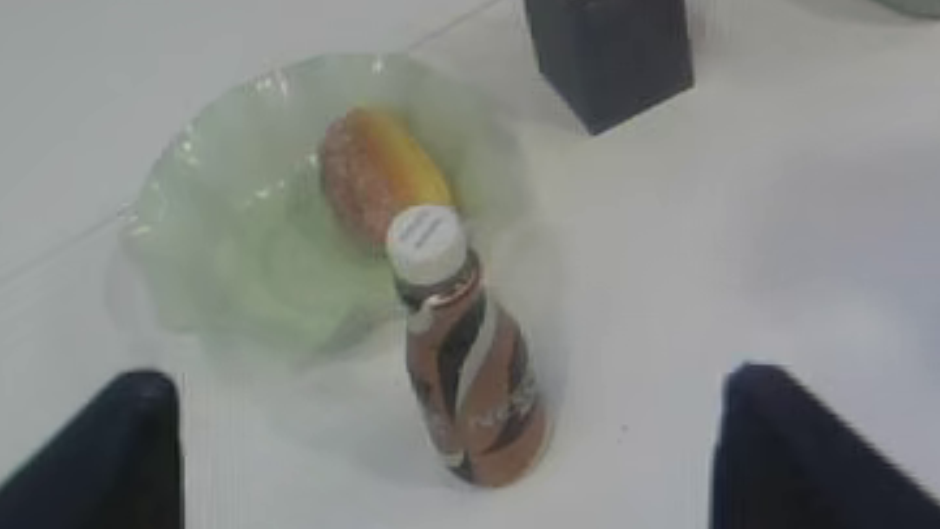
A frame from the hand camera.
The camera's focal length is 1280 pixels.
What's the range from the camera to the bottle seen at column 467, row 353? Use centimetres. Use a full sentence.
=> Seen from the camera, the bottle seen at column 467, row 353 lies at a depth of 55.3 centimetres.
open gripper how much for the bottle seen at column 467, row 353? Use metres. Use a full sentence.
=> The width across the bottle seen at column 467, row 353 works out to 0.052 metres.
